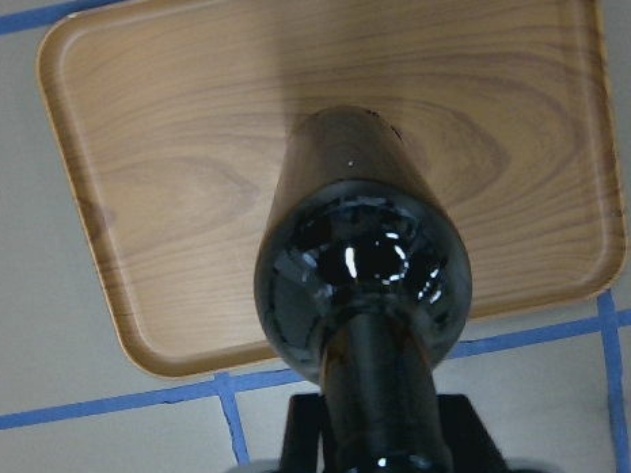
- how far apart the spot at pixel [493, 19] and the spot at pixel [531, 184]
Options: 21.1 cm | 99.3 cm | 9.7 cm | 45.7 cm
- 9.7 cm
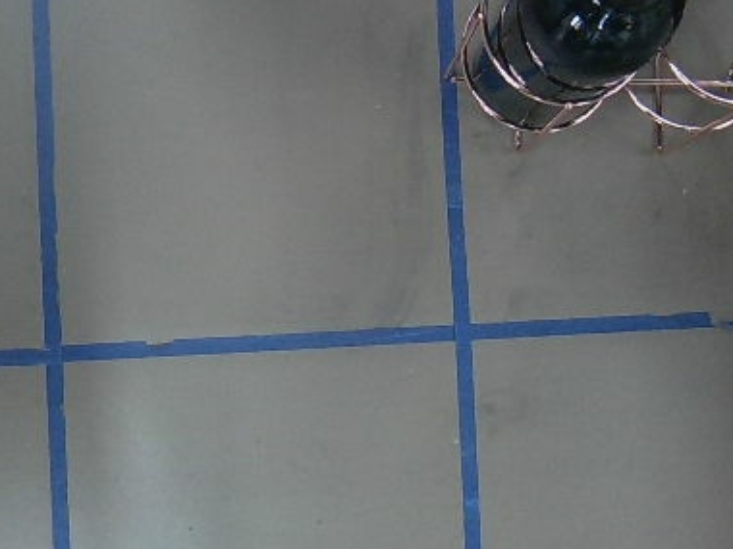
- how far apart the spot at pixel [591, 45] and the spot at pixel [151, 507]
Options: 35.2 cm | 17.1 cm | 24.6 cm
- 35.2 cm
